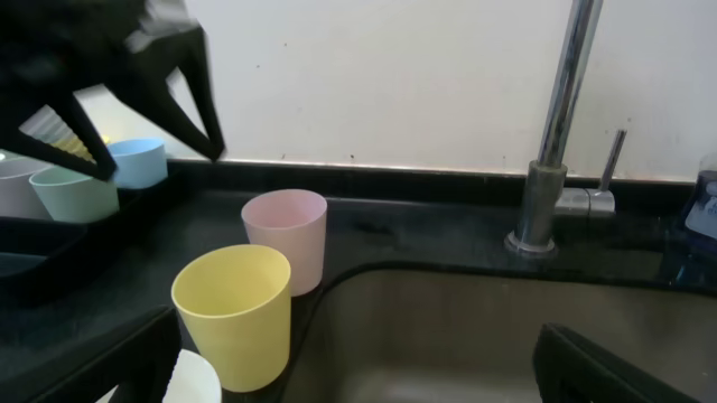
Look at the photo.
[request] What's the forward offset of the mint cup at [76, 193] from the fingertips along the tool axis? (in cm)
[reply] 27.8 cm
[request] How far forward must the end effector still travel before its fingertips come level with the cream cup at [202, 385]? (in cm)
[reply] 3.8 cm
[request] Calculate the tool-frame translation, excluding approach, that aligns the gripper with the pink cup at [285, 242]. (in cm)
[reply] left 6.4 cm, down 9.7 cm
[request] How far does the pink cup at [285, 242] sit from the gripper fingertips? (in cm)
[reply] 22.0 cm
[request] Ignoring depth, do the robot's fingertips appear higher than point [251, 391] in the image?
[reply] yes
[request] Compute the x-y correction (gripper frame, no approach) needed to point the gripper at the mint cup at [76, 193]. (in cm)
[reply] left 30.9 cm, down 9.9 cm
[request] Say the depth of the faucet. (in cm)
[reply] 36.8 cm
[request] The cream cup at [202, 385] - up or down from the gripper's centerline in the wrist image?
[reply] down
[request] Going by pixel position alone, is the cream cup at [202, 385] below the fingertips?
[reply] yes
